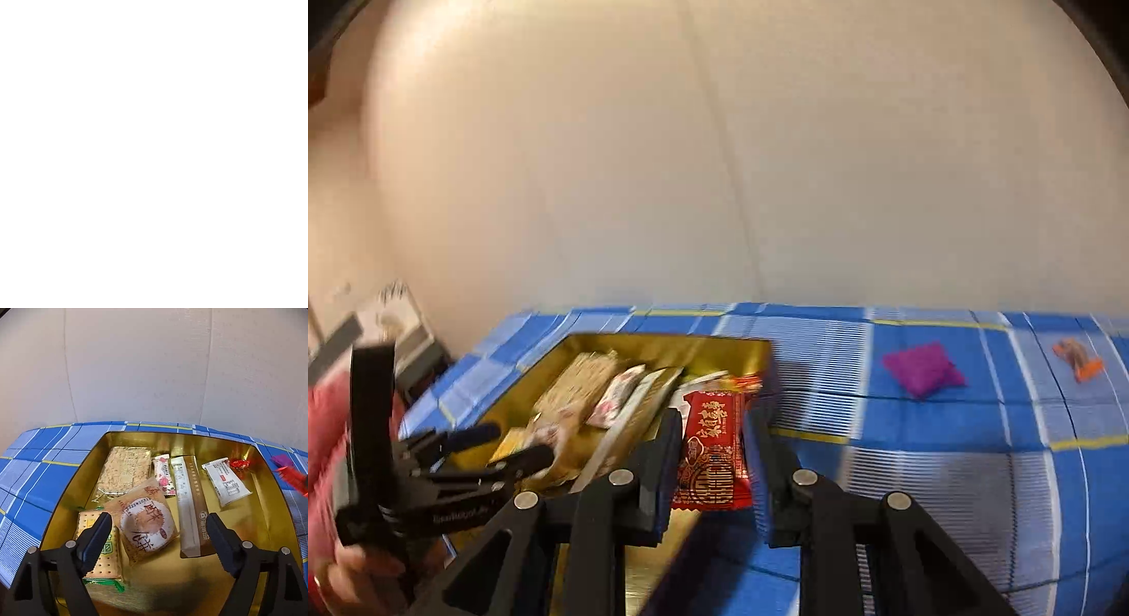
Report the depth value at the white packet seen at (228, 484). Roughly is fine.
196 mm
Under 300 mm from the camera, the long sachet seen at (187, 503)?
yes
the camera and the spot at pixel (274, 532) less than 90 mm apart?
no
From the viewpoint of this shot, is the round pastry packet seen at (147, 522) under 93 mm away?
no
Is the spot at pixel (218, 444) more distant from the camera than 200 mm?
yes
